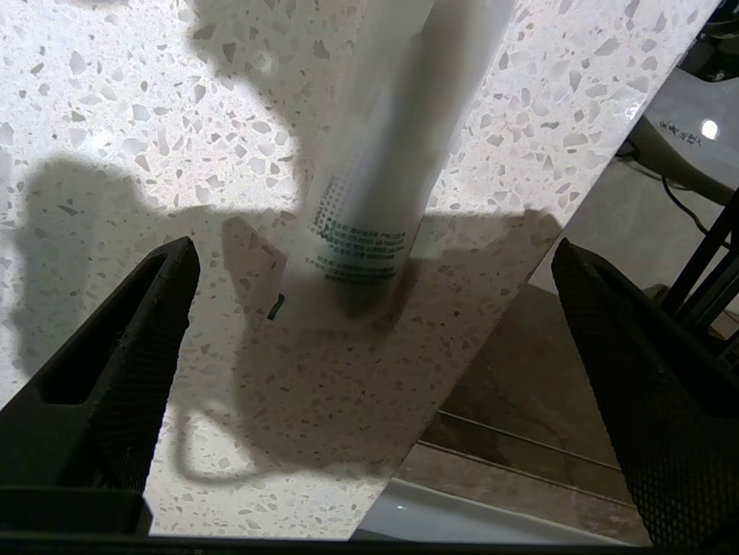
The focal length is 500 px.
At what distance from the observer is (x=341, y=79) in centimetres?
13.0

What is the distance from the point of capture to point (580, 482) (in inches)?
24.82

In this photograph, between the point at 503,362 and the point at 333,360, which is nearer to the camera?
the point at 333,360

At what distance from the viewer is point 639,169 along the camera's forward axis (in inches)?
41.89

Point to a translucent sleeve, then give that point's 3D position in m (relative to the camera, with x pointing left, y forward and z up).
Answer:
(373, 186), at (-0.001, 0.124, 0.022)

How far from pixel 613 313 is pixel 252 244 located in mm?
98

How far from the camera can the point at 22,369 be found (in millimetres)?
169

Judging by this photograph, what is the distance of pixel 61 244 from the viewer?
14.7 centimetres

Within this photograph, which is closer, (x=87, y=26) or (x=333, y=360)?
(x=87, y=26)

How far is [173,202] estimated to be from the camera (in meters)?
0.143

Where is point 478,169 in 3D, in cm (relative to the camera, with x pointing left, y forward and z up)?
(-3.0, 14.5, 3.0)

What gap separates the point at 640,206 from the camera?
1.110 m

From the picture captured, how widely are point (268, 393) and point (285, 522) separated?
0.073m

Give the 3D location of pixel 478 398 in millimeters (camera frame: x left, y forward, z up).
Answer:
(-146, 690, -164)

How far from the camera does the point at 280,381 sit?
177 mm

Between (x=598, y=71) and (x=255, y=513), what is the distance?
20.4cm

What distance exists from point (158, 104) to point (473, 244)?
0.098 meters

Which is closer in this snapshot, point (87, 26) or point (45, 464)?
point (45, 464)
